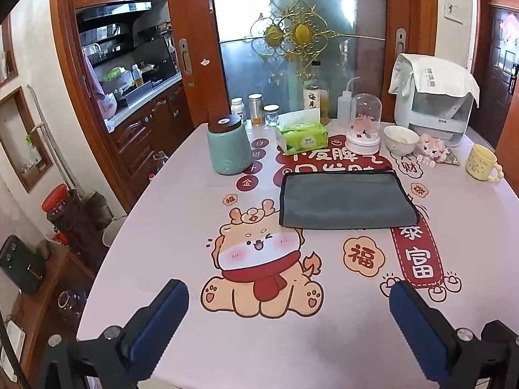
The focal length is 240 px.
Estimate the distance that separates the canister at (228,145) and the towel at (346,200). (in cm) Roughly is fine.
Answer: approx 31cm
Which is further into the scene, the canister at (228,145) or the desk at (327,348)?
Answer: The canister, I'd say.
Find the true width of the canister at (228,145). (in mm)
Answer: Best guess: 105mm.
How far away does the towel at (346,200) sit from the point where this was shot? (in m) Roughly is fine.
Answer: 0.52m from the camera.
